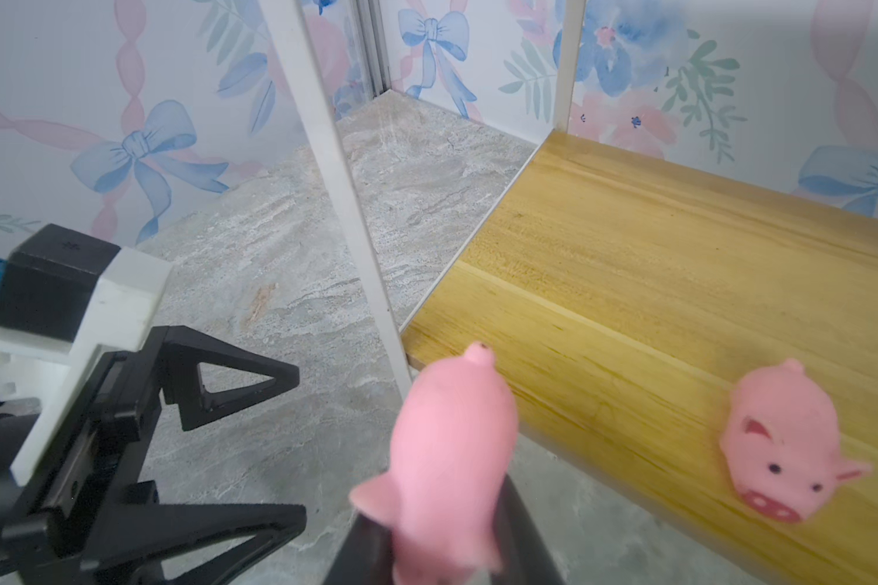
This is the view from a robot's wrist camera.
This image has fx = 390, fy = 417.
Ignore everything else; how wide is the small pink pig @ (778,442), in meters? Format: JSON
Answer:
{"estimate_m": 0.039}
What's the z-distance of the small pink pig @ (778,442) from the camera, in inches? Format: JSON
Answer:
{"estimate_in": 5.0}
